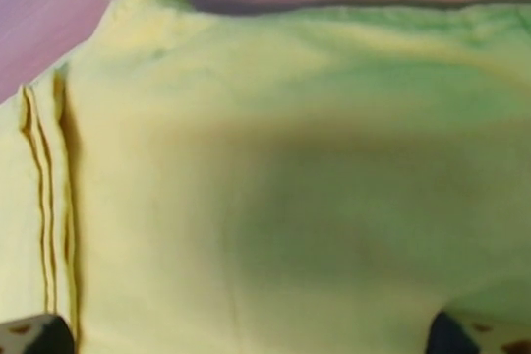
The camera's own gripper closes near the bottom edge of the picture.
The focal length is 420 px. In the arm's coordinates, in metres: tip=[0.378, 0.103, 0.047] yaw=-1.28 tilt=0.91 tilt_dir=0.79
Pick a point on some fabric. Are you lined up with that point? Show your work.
Fabric: at (291, 174)
Going straight down, the gripper lands at: (315, 325)
Gap right in the image: about -0.006 m
Gap up in the image: about 0.047 m
Image right, in the arm's axes = (cos(yaw), sin(yaw)) = (cos(-1.28), sin(-1.28)) = (0.287, -0.958)
Image up, in the arm's axes = (-sin(yaw), cos(yaw)) = (0.958, 0.287)
Move = gap right * image right + gap up * image up = -0.006 * (0.287, -0.958) + 0.047 * (0.958, 0.287) = (0.043, 0.019) m
Target = tip + move = (0.378, 0.103) + (0.043, 0.019) = (0.421, 0.122) m
Distance to move = sqrt(0.043^2 + 0.019^2) = 0.047 m
Lined up (within 0.02 m)? 0.047 >= 0.02, so no
